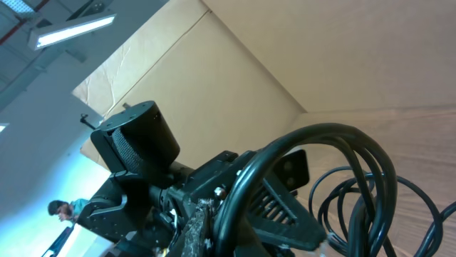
The lamp is approximately 0.7 feet in width.
The scene depth at the lamp is 9.1 feet.
